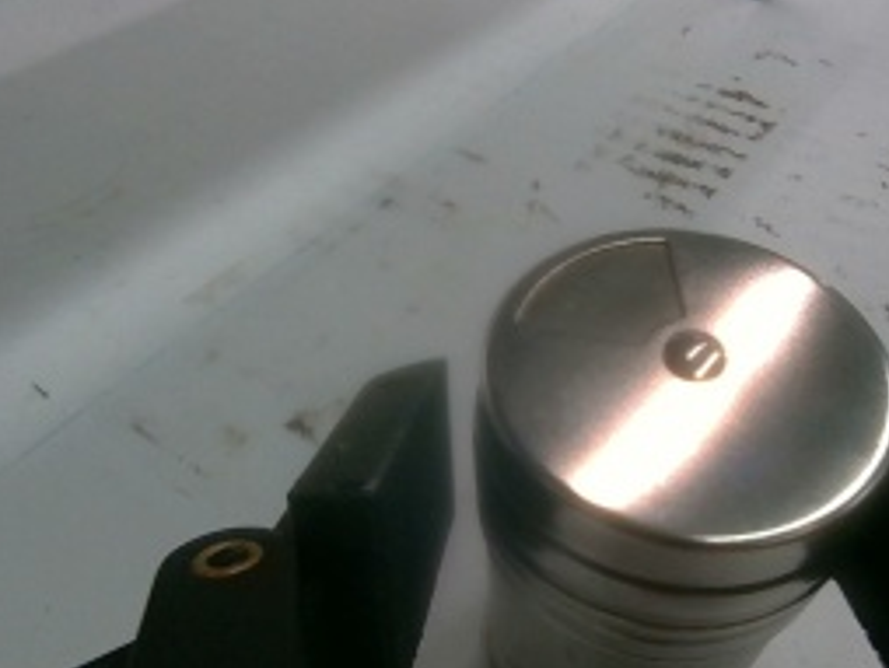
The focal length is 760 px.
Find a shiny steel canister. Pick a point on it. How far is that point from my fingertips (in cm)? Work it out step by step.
Where the fingertips would meet: at (623, 439), depth ≈ 11.2 cm
Shiny steel canister: at (691, 407), depth ≈ 7.2 cm
Ahead = object depth − fingertip depth = 7.2 − 11.2 = -4.0 cm
Right of the fingertips ≈ 0.3 cm
Down from the fingertips ≈ -0.5 cm
Distance = √(ahead² + right² + down²) = √((-4.0)² + 0.3² + (-0.5)²) = 4.0 cm
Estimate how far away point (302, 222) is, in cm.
19.8
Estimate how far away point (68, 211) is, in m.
0.196
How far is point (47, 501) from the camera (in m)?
0.144
